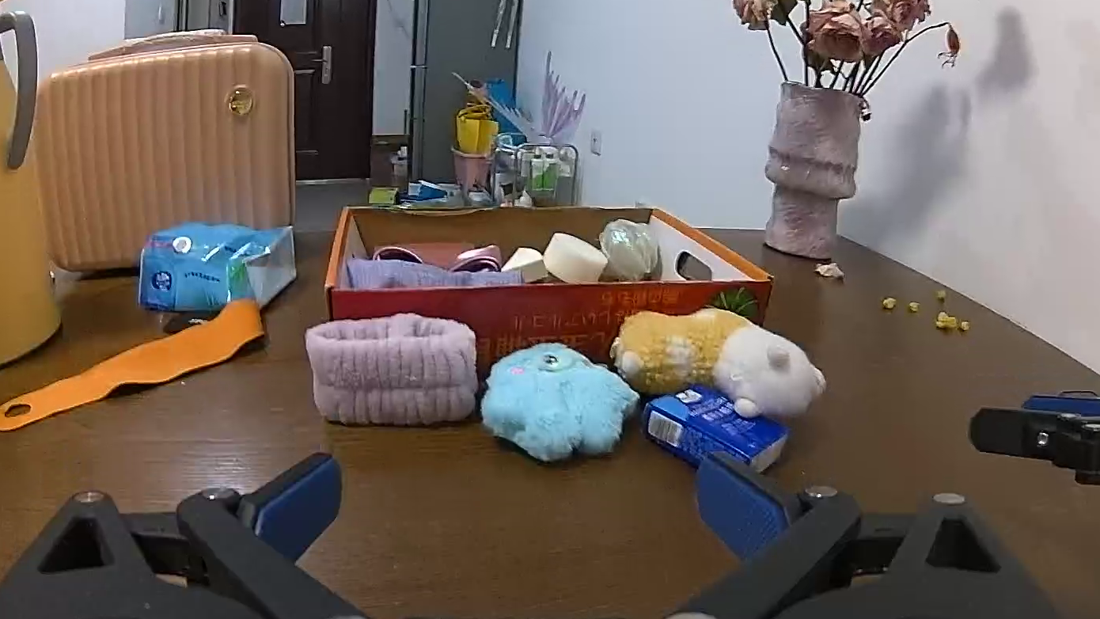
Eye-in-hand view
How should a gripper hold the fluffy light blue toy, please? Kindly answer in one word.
Gently
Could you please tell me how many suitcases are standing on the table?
There is one suitcase on the table.
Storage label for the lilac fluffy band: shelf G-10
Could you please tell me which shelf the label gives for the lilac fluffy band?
The label gives shelf G-10.
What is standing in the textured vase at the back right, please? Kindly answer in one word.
Flowers
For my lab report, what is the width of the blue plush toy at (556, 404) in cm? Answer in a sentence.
In reality, the blue plush toy at (556, 404) is 8.4 centimeters wide.
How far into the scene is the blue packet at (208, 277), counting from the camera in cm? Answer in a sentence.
The depth at the blue packet at (208, 277) is 46.2 centimeters.
